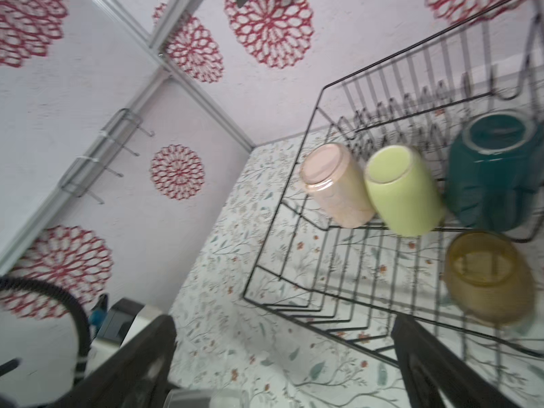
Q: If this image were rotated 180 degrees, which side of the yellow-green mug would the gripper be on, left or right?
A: right
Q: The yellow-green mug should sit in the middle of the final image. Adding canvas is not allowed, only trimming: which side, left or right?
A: left
